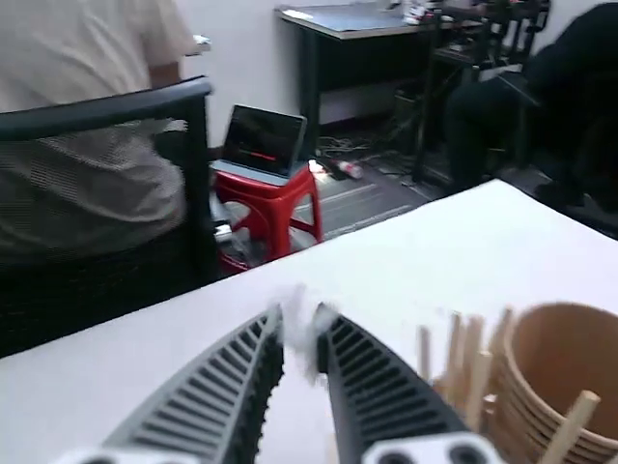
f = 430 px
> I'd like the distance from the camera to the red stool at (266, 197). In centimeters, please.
That's 134.6 centimeters.
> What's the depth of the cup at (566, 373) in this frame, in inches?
I'd say 9.1 inches.
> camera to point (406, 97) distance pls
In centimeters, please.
Roughly 260.7 centimeters from the viewpoint.
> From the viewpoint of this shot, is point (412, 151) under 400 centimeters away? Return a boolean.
True
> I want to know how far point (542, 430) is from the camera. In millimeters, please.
178 millimeters.
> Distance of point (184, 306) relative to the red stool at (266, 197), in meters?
Straight line: 0.899 meters.
